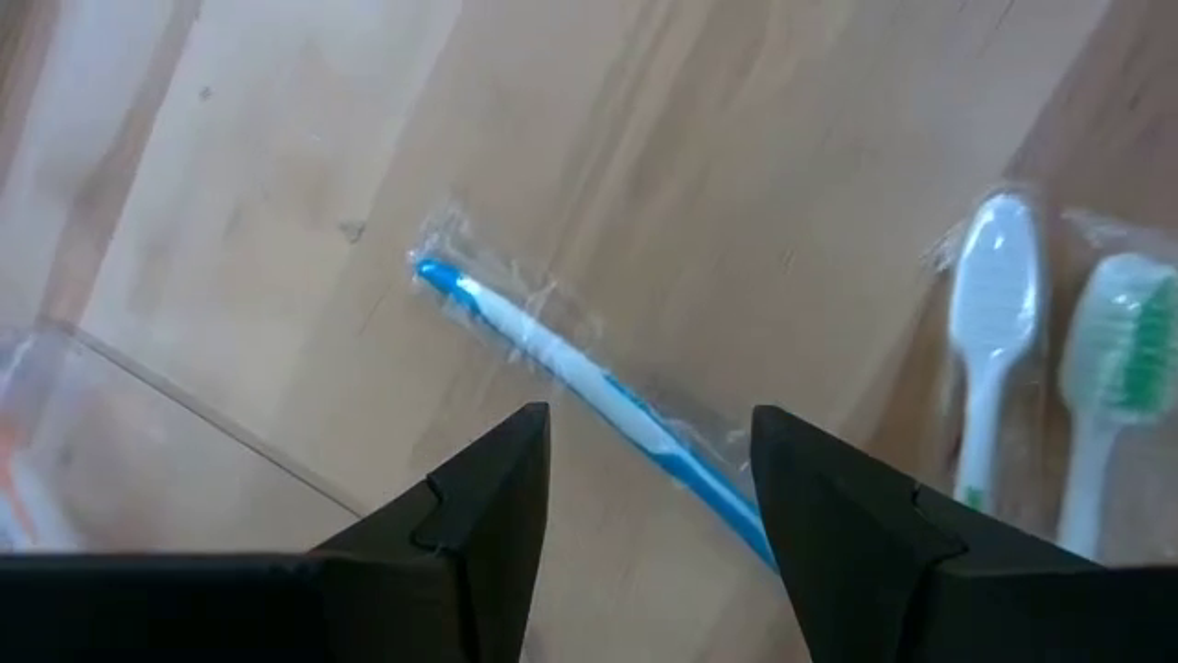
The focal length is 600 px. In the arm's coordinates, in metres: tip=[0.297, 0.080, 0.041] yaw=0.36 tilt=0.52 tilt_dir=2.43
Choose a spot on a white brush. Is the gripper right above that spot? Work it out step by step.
White brush: at (989, 293)
Going straight down, the gripper lands at: (673, 431)
Error right in the picture ≈ 0.067 m
Error up in the picture ≈ 0.029 m
Picture right, in the arm's axes = (cos(yaw), sin(yaw)) = (cos(0.36), sin(0.36)) = (0.936, 0.352)
Picture up, in the arm's axes = (-sin(yaw), cos(yaw)) = (-0.352, 0.936)
Move = error right · picture right + error up · picture up = 0.067 · (0.936, 0.352) + 0.029 · (-0.352, 0.936) = (0.053, 0.051) m
Target = tip + move = (0.297, 0.080) + (0.053, 0.051) = (0.350, 0.131) m
Distance to move = √(0.053² + 0.051²) = 0.074 m
Lined up (within 0.02 m)? 0.074 ≥ 0.02, so no
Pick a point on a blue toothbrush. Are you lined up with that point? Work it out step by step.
Blue toothbrush: at (589, 393)
Going straight down, the gripper lands at: (673, 431)
Error right in the picture ≈ -0.020 m
Error up in the picture ≈ 0.010 m
Picture right, in the arm's axes = (cos(yaw), sin(yaw)) = (cos(0.36), sin(0.36)) = (0.936, 0.352)
Picture up, in the arm's axes = (-sin(yaw), cos(yaw)) = (-0.352, 0.936)
Move = error right · picture right + error up · picture up = -0.020 · (0.936, 0.352) + 0.010 · (-0.352, 0.936) = (-0.022, 0.002) m
Target = tip + move = (0.297, 0.080) + (-0.022, 0.002) = (0.275, 0.082) m
Distance to move = √((-0.022)² + 0.002²) = 0.022 m
Lined up (within 0.02 m)? 0.022 ≥ 0.02, so no
